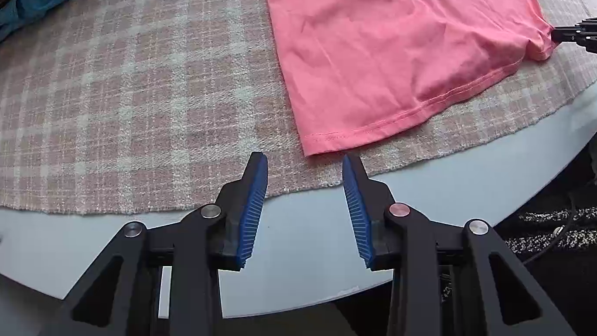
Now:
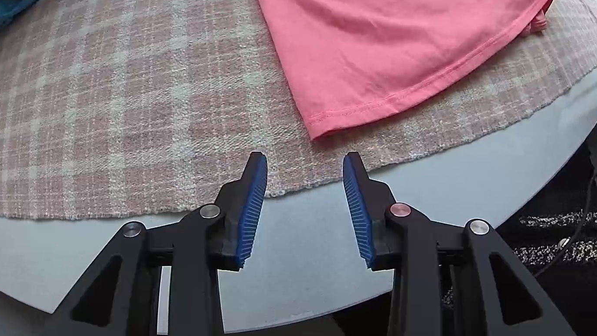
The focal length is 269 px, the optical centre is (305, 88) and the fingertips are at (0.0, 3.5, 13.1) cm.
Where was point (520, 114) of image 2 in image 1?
[528, 121]
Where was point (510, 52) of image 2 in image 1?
[520, 65]
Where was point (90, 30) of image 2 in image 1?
[141, 30]
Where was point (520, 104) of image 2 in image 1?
[527, 112]
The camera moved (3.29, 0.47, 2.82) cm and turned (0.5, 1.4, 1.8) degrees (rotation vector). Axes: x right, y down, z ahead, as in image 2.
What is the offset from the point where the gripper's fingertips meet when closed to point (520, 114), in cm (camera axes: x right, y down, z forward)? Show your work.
Match in image 1: (528, 121)
Lens distortion: too large to triangulate
Depth ≈ 19.2 cm
Right of the camera ≈ 20.2 cm
Down from the camera ≈ 2.4 cm
Offset = (right, down, depth) − fingertips = (20.2, 2.4, 19.2) − (0.0, 3.5, 13.1) = (20.2, -1.1, 6.1) cm
Between the fingers? no
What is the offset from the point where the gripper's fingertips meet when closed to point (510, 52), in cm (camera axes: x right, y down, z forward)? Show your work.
Match in image 1: (520, 65)
Lens distortion: too large to triangulate
Depth ≈ 22.6 cm
Right of the camera ≈ 22.0 cm
Down from the camera ≈ -4.0 cm
Offset = (right, down, depth) − fingertips = (22.0, -4.0, 22.6) − (0.0, 3.5, 13.1) = (22.0, -7.5, 9.5) cm
Between the fingers? no
